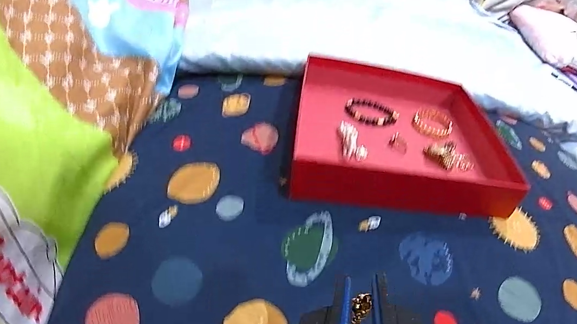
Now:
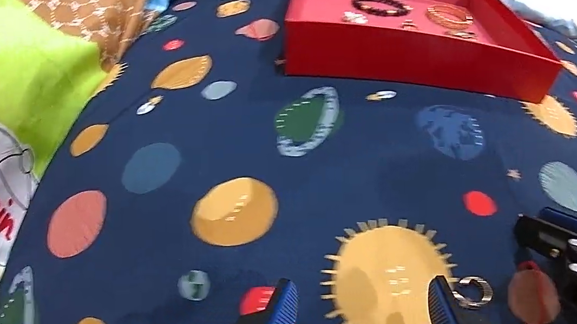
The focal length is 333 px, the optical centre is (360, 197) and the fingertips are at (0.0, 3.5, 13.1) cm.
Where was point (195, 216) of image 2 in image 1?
out of view
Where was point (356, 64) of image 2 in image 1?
[349, 193]
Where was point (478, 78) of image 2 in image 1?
[453, 203]
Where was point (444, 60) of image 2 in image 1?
[424, 192]
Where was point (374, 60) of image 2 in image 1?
[365, 191]
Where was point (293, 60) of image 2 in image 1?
[295, 186]
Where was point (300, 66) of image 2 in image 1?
[301, 192]
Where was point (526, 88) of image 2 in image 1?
[496, 208]
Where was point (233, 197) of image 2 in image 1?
[253, 319]
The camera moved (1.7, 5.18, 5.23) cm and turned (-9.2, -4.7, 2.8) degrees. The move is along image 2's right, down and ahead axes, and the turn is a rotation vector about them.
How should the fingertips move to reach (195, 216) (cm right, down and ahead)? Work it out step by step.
Same point in image 1: out of view, so can't triangulate
Depth ≈ 16.4 cm
Right of the camera ≈ -8.9 cm
Down from the camera ≈ 1.0 cm
From the fingertips = (right, down, depth) - fingertips = (-8.9, 1.0, 16.4) - (0.0, 3.5, 13.1) = (-8.9, -2.5, 3.3) cm
Between the fingers? no
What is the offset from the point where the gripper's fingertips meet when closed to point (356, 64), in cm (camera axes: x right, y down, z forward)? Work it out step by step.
Same point in image 1: (349, 193)
Lens distortion: too large to triangulate
Depth ≈ 24.3 cm
Right of the camera ≈ -0.4 cm
Down from the camera ≈ -10.3 cm
From the fingertips = (right, down, depth) - fingertips = (-0.4, -10.3, 24.3) - (0.0, 3.5, 13.1) = (-0.4, -13.8, 11.2) cm
Between the fingers? no
